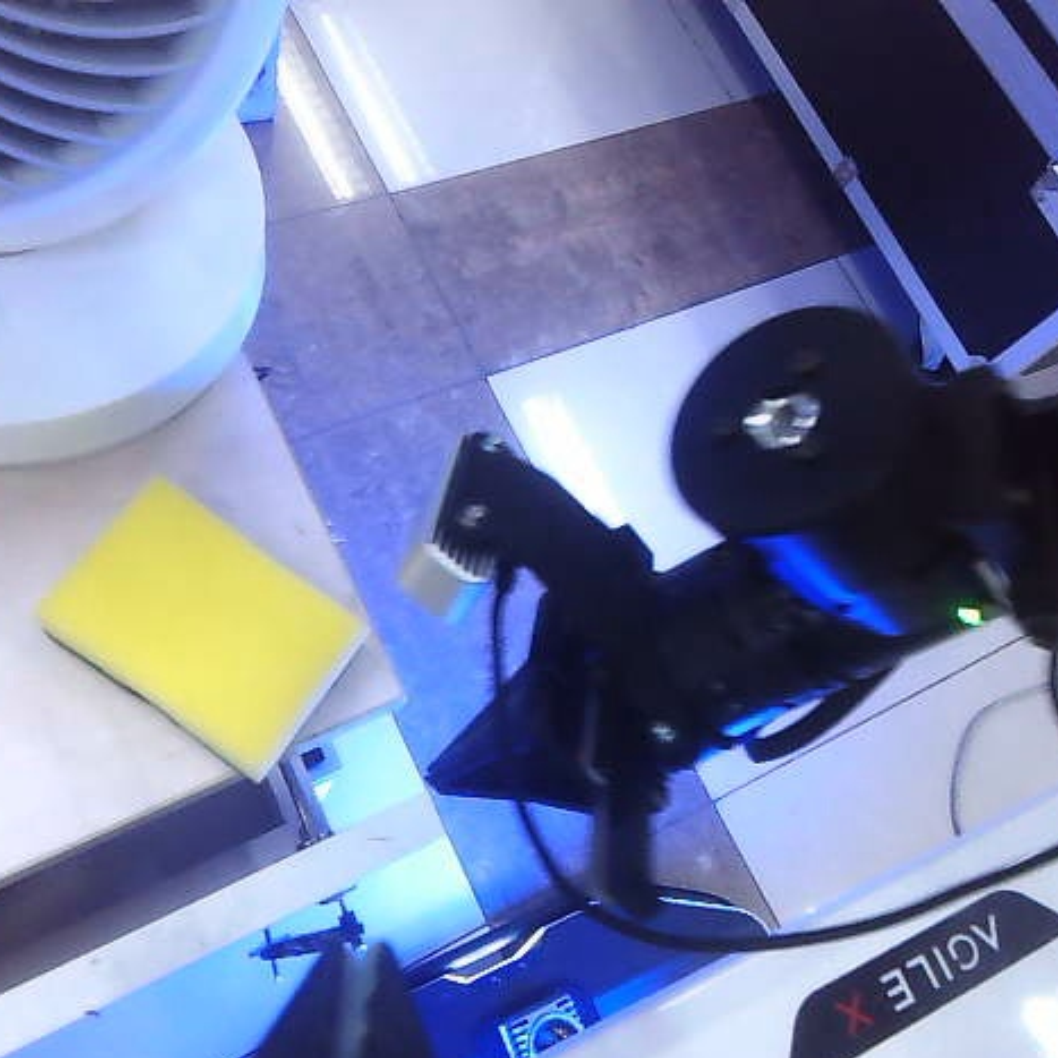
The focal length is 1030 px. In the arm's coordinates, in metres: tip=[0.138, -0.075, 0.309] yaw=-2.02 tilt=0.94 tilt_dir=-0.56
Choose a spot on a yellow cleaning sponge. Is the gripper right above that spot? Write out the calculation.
Yellow cleaning sponge: pixel (175, 606)
Where the gripper would land: (292, 1000)
Gap right in the image ≈ -0.054 m
Gap up in the image ≈ 0.128 m
Image right, in the arm's axes = (cos(yaw), sin(yaw)) = (cos(-2.02), sin(-2.02)) = (-0.434, -0.901)
Image up, in the arm's axes = (-sin(yaw), cos(yaw)) = (0.901, -0.434)
Move = gap right × image right + gap up × image up = -0.054 × (-0.434, -0.901) + 0.128 × (0.901, -0.434) = (0.139, -0.007) m
New position = tip + move = (0.138, -0.075) + (0.139, -0.007) = (0.277, -0.082) m
Length of the move = √(0.139² + (-0.007)²) = 0.139 m
Lined up (within 0.02 m)? 0.139 ≥ 0.02, so no
